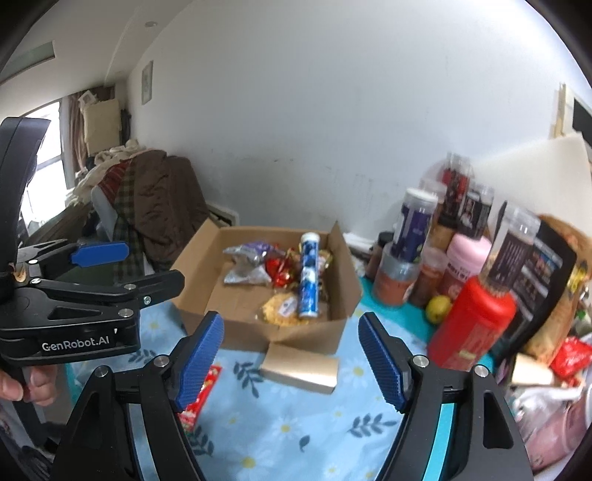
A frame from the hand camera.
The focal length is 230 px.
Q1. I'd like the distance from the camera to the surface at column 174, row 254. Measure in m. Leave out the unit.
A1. 0.82

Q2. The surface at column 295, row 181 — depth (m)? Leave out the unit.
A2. 0.71

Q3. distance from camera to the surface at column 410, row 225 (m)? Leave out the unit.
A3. 0.32

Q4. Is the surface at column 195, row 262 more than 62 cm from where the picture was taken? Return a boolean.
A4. False

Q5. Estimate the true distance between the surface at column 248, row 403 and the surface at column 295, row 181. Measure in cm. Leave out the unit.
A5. 64

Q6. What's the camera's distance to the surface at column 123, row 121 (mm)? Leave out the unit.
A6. 1847

